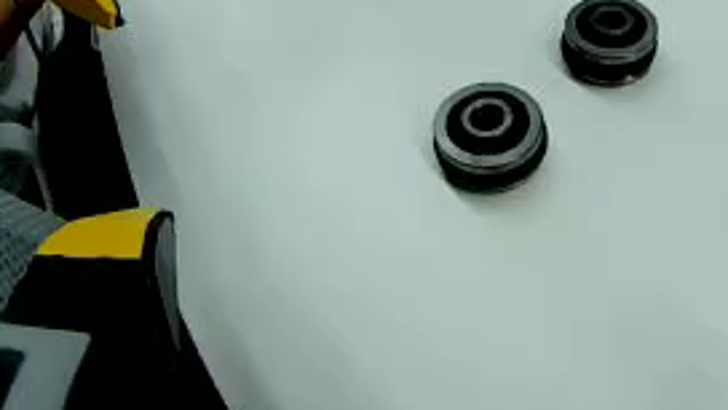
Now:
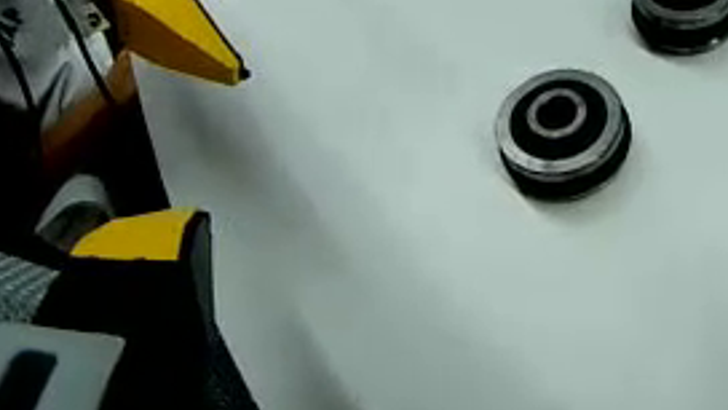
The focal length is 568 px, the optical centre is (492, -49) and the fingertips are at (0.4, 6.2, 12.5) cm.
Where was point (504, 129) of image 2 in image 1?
[440, 125]
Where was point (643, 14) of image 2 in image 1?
[571, 46]
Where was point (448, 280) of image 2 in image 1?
[377, 248]
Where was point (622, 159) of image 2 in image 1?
[538, 163]
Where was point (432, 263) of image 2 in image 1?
[364, 232]
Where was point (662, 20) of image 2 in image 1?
[587, 53]
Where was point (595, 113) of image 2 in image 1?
[520, 122]
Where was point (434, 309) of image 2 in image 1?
[363, 272]
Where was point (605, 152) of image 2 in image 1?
[525, 155]
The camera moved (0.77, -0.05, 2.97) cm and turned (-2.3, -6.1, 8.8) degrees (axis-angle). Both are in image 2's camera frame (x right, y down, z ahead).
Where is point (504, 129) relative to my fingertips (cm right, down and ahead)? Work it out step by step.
Match in image 1: (440, 125)
Lens distortion: small
Corrected for the turn = (440, 125) rotated by (2.3, 6.1, -8.8) degrees = (526, 101)
Parallax in y = 101 - 129 = -28 px
Pixels from centre = 101 - (-49) = 150 px
Depth = (focal length · move down - pixels from centre · move ahead) / parallax = (568 · (-0.05) - 150 · 2.97) / (-28) = (-28.4 - 445.5) / (-28) = -473.9 / (-28) = 16.9 cm
Right of the camera ≈ 0.4 cm
Down from the camera ≈ 5.5 cm
Offset = (right, down, depth) - fingertips = (0.4, 5.5, 16.9) - (0.4, 6.2, 12.5) = (0.0, -0.7, 4.4) cm
Between the fingers? no
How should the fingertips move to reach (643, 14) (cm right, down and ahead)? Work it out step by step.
Match in image 1: (571, 46)
Lens distortion: small
Corrected for the turn = (571, 46) rotated by (2.3, 6.1, -8.8) degrees = (645, 7)
Parallax in y = 7 - 14 = -7 px, too small to triangulate
Depth by eye ≈ 20.2 cm
Right of the camera = (x - centre x) · depth / focal length = (643 - 492) · 20.2 / 568 = 5.4 cm
Down from the camera = (y - centre y) · depth / focal length = (14 - (-49)) · 20.2 / 568 = 2.2 cm
Offset = (right, down, depth) - fingertips = (5.4, 2.2, 20.2) - (0.4, 6.2, 12.5) = (5.0, -4.0, 7.7) cm
Between the fingers? no
